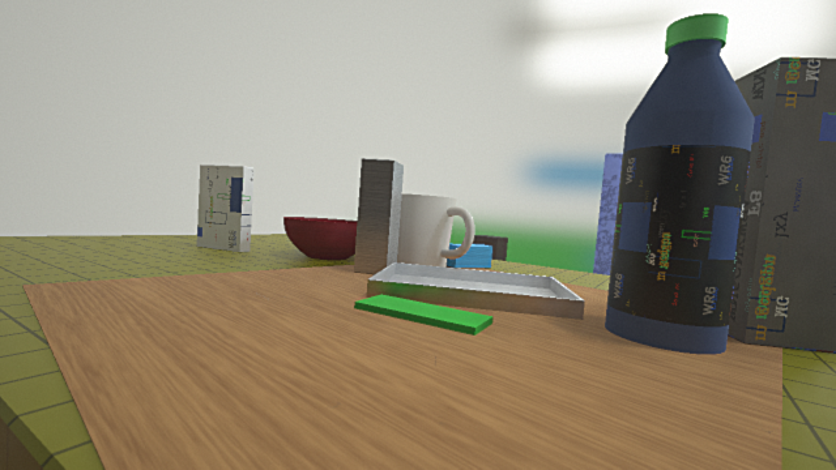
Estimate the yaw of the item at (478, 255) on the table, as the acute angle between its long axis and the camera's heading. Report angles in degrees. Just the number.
60
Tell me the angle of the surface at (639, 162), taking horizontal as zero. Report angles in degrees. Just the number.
90
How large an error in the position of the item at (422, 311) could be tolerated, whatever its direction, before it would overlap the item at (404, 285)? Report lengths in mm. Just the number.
6
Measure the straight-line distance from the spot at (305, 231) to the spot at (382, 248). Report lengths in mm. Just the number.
107
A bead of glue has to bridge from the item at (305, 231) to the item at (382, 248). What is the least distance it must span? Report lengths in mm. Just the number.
30
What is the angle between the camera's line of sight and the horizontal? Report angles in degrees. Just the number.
3
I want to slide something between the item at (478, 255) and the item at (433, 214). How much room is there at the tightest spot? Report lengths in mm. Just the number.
6
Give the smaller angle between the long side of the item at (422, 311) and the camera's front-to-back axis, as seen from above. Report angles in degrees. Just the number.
62
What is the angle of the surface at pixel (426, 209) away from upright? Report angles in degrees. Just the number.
5
